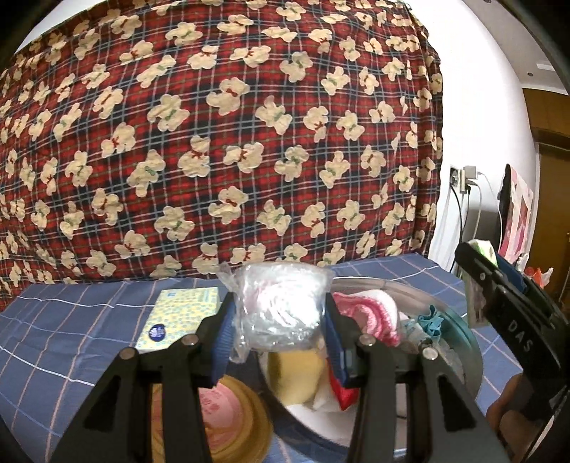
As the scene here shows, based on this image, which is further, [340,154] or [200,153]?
[340,154]

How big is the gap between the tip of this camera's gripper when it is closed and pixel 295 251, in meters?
0.363

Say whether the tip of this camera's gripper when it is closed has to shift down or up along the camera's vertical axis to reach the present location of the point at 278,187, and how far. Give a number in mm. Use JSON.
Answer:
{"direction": "up", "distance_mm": 146}

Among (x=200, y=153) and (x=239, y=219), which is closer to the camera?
(x=200, y=153)

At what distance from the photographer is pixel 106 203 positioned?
1.024 feet

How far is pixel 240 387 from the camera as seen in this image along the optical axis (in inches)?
6.11

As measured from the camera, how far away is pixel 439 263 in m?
0.680

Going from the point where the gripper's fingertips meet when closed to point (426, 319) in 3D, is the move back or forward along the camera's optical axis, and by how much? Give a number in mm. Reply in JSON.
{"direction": "forward", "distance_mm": 82}

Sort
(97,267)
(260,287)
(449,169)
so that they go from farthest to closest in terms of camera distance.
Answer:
1. (449,169)
2. (97,267)
3. (260,287)

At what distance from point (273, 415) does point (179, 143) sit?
1.331 ft

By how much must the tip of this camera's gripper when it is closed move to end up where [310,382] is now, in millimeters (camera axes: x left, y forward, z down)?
(-29, 37, 91)

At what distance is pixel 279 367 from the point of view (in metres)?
0.161

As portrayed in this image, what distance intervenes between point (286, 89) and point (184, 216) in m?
0.318

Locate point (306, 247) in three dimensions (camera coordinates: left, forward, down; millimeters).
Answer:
(-64, 496, 8)

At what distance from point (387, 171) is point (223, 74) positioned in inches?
16.60

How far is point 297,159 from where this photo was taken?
411 millimetres

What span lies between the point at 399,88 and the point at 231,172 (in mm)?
487

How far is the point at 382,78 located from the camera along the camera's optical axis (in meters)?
0.395

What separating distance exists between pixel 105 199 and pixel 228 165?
24.9 centimetres

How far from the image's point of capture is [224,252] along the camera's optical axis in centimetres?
44.0

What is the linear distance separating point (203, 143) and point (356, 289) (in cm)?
35.7

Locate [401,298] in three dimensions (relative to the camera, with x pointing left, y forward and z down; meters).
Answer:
(-0.196, 0.300, 0.088)

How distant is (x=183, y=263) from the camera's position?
41.9cm

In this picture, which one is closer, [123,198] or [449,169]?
[123,198]

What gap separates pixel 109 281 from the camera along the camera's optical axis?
1.232 ft

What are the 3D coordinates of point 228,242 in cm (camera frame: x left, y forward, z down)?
(10.1, 43.4, -0.2)

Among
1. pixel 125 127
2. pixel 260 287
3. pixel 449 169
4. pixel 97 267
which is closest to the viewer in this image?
pixel 260 287
